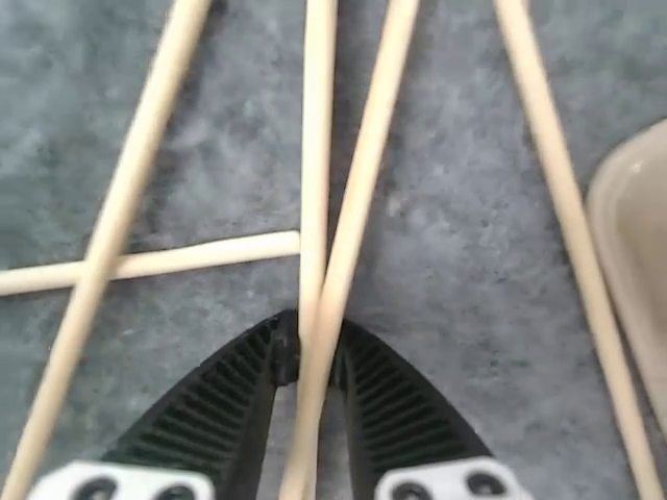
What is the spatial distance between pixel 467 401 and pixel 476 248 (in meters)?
0.04

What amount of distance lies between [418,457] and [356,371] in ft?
0.08

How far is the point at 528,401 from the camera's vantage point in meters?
0.12

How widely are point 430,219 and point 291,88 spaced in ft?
0.14

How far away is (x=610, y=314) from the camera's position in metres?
0.12

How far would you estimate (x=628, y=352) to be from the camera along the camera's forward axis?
0.12 meters

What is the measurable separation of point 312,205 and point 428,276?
3.4cm

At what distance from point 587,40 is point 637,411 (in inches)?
3.69

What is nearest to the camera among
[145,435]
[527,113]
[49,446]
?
[145,435]

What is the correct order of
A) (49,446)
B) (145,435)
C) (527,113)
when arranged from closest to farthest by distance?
(145,435), (527,113), (49,446)

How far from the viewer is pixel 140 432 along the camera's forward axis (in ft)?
0.28

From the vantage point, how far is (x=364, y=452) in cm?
8.5

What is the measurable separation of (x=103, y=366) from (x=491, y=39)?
0.12 m

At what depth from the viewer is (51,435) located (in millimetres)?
125

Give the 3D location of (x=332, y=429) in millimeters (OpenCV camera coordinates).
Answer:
(-3, 48, 126)

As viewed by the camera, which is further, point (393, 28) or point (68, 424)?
point (68, 424)

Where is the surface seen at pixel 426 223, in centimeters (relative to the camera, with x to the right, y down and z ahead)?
(2.0, -0.6, 11.2)

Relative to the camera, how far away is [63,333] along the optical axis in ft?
0.37

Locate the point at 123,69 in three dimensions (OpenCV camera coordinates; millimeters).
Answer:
(-48, -39, 102)

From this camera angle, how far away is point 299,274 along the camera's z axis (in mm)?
115

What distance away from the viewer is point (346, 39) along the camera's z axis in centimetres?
10.1

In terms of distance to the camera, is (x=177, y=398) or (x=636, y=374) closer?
(x=177, y=398)

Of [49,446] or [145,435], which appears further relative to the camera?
[49,446]
